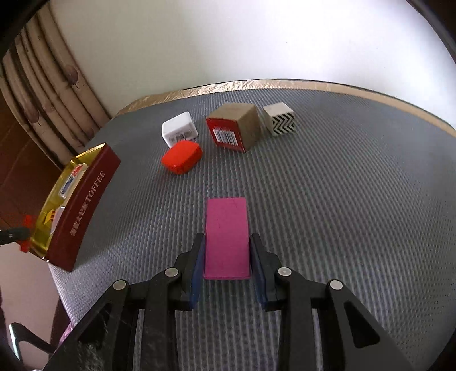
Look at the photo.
> If someone denied that the magenta block @ 226,236 is farther from the camera than the white charger @ 178,130, would they be wrong or right?
right
> With depth measured from the camera, does `depth(the magenta block @ 226,236) < depth(the white charger @ 178,130)` hold?
yes
> If pixel rows were numbered from the bottom of the photo upward, which of the white charger @ 178,130 or the magenta block @ 226,236 would sit on a higher-numbered row?
the white charger
